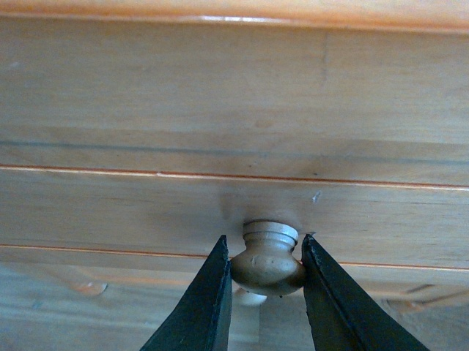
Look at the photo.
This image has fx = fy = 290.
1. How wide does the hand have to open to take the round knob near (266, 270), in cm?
1.8
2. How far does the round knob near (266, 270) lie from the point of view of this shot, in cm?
8.4
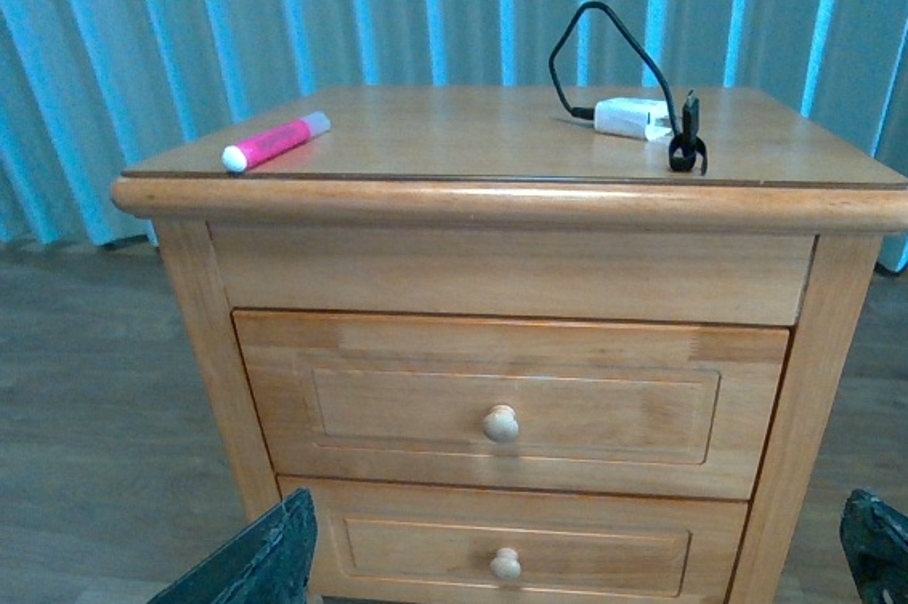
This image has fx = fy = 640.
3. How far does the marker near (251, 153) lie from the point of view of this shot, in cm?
38.4
